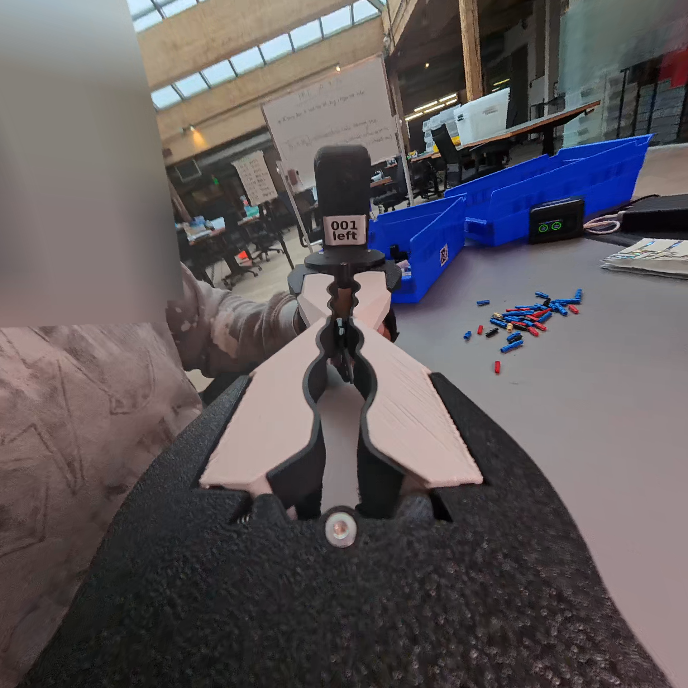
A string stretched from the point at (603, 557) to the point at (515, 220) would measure 21.7 inches.
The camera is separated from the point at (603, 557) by 5.9 inches.
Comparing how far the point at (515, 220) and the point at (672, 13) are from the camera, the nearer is the point at (515, 220).
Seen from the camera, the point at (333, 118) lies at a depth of 83.2 inches.
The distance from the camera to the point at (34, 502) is 6.3 inches.
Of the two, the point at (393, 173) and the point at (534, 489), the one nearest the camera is the point at (534, 489).
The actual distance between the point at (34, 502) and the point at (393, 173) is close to 183.9 inches.
